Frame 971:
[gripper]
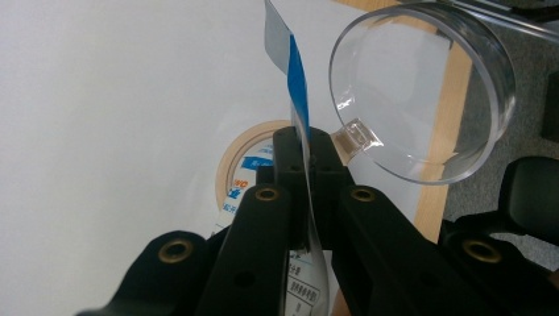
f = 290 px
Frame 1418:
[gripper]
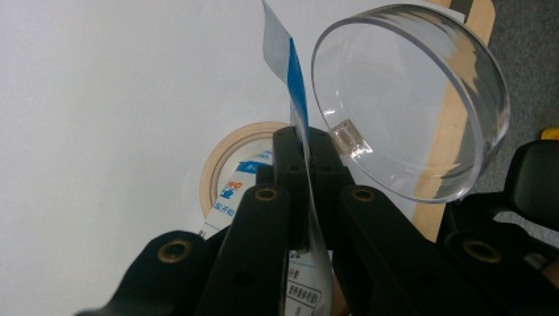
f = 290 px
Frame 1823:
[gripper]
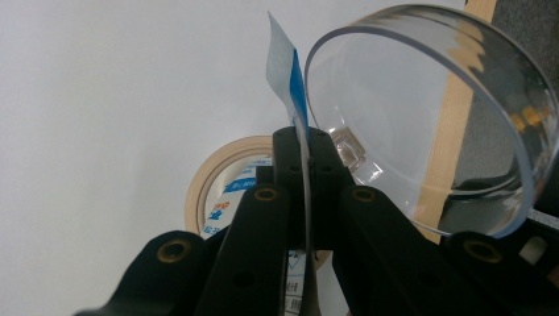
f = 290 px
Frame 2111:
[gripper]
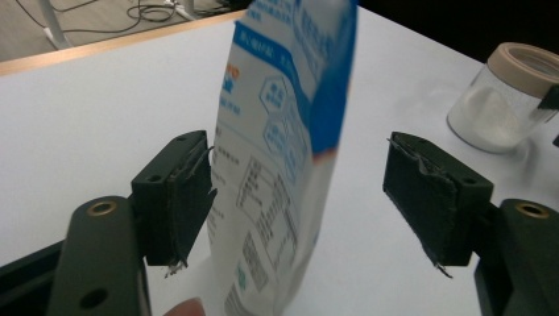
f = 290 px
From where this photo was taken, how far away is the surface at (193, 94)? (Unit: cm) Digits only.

30.7

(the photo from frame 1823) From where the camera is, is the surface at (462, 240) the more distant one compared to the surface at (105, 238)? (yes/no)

No.

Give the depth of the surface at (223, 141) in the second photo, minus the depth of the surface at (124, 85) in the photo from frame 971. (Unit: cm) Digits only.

-10.3

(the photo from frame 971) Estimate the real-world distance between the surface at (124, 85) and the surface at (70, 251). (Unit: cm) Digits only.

15.2

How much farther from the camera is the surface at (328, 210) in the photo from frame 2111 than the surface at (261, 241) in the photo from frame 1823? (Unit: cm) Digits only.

17.2

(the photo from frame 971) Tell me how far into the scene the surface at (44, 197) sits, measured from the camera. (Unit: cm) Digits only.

24.4

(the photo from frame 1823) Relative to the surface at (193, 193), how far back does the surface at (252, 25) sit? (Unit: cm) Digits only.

9.7

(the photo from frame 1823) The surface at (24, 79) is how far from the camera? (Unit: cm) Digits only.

23.1

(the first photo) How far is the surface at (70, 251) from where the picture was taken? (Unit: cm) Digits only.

23.8

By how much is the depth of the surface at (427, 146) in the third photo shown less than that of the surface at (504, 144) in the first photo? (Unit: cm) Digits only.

80.2

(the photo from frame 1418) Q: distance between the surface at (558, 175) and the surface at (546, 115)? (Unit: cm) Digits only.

96.7

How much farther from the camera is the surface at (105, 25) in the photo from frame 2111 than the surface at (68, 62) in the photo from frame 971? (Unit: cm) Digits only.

138.9

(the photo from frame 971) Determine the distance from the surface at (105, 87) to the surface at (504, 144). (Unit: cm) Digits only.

126.0

